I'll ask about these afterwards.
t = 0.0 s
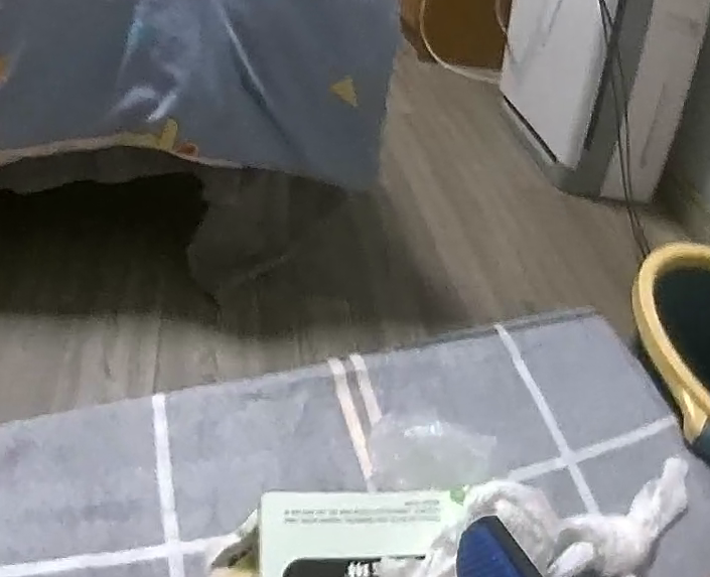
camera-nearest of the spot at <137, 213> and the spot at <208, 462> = The spot at <208, 462>.
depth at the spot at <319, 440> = 0.359 m.
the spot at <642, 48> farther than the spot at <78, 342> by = 0.262 m.
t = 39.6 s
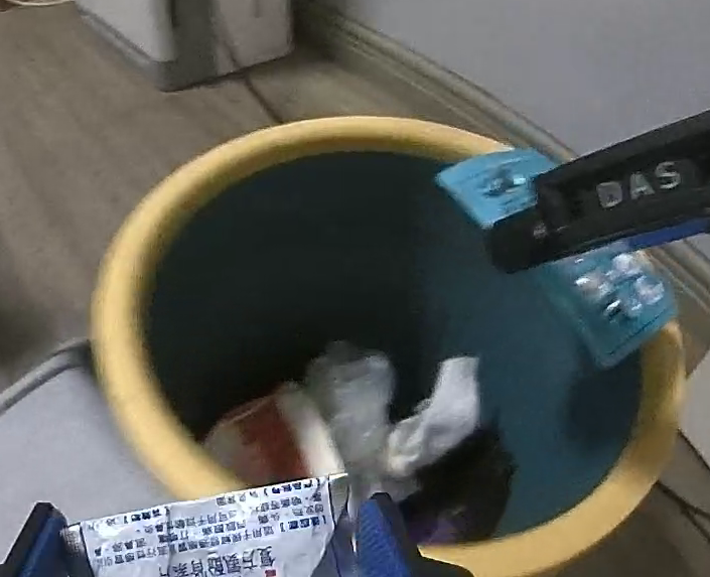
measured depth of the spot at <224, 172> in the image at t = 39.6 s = 0.310 m.
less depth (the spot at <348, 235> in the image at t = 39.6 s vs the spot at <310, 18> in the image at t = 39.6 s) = The spot at <348, 235> in the image at t = 39.6 s.
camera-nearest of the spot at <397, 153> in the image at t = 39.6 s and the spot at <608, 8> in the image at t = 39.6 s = The spot at <397, 153> in the image at t = 39.6 s.
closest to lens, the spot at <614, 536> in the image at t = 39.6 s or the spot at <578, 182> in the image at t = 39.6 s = The spot at <578, 182> in the image at t = 39.6 s.
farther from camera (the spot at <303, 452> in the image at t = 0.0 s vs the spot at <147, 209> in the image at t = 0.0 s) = The spot at <147, 209> in the image at t = 0.0 s.
